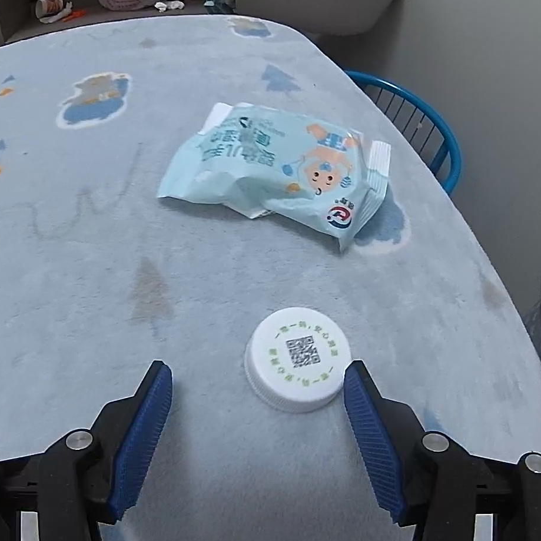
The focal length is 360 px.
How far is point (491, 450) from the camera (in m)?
0.12
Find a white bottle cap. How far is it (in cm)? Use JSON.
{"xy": [296, 354], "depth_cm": 12.6}
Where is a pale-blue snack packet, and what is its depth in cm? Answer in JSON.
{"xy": [256, 161], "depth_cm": 15.8}
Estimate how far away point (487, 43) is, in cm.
41.8
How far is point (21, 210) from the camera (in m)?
0.16
